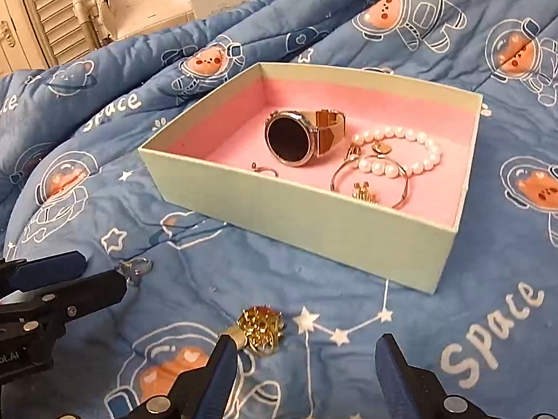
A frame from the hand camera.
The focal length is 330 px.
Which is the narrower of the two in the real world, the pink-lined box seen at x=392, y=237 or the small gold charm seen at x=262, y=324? small gold charm
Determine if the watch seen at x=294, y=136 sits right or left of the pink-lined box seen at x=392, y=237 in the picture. left
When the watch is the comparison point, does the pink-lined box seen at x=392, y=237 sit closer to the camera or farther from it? closer
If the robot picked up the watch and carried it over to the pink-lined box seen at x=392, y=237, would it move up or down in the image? down
